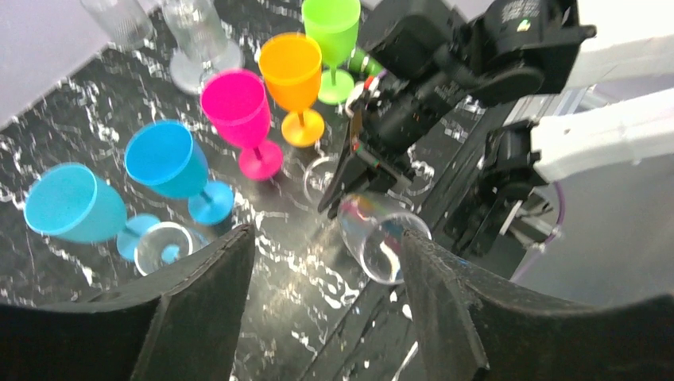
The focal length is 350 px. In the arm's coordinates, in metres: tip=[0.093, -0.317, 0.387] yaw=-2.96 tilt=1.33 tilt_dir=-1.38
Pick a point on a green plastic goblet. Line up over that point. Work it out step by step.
Green plastic goblet: at (331, 16)
Where the gripper would land: (334, 321)
Offset right in the picture: about -0.003 m
Offset up in the picture: about 0.398 m
Picture right, in the arm's axes = (cos(yaw), sin(yaw)) = (cos(-2.96), sin(-2.96)) = (-0.984, -0.181)
Picture up, in the arm's axes = (-sin(yaw), cos(yaw)) = (0.181, -0.984)
Move = offset right * picture right + offset up * picture up = -0.003 * (-0.984, -0.181) + 0.398 * (0.181, -0.984) = (0.075, -0.391) m
New position = tip + move = (0.093, -0.317) + (0.075, -0.391) = (0.168, -0.708) m
Length of the move = sqrt(0.075^2 + (-0.391)^2) = 0.398 m
Lined up already (within 0.02 m)? 0.398 >= 0.02, so no
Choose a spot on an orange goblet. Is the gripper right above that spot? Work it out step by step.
Orange goblet: at (291, 59)
Where the gripper would land: (334, 321)
Offset right in the picture: about -0.060 m
Offset up in the picture: about 0.337 m
Picture right, in the arm's axes = (cos(yaw), sin(yaw)) = (cos(-2.96), sin(-2.96)) = (-0.984, -0.181)
Picture up, in the arm's axes = (-sin(yaw), cos(yaw)) = (0.181, -0.984)
Move = offset right * picture right + offset up * picture up = -0.060 * (-0.984, -0.181) + 0.337 * (0.181, -0.984) = (0.120, -0.321) m
New position = tip + move = (0.093, -0.317) + (0.120, -0.321) = (0.213, -0.638) m
Length of the move = sqrt(0.120^2 + (-0.321)^2) = 0.343 m
Lined up (within 0.02 m)? 0.343 >= 0.02, so no
